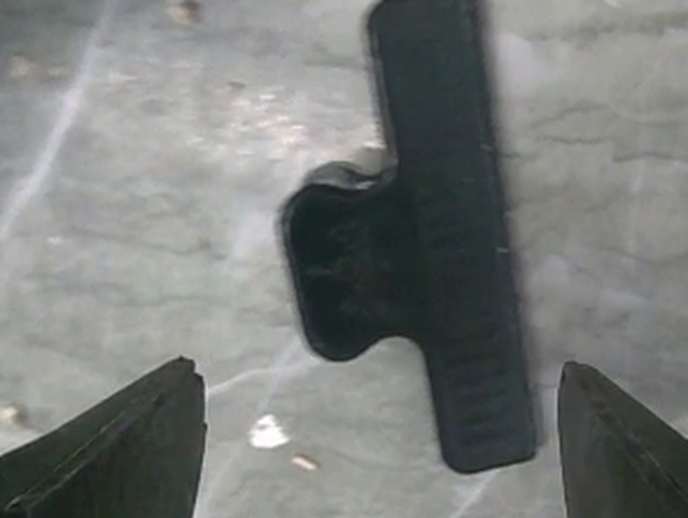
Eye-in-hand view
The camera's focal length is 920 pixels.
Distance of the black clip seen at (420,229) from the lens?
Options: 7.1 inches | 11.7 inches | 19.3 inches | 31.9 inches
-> 7.1 inches
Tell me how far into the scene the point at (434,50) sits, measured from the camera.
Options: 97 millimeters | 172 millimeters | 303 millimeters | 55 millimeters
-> 172 millimeters
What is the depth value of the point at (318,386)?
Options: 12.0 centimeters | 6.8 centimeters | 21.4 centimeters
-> 21.4 centimeters
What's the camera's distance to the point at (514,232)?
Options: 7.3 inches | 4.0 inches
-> 7.3 inches
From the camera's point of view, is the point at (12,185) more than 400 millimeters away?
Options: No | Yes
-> No
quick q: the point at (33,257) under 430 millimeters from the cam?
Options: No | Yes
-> Yes
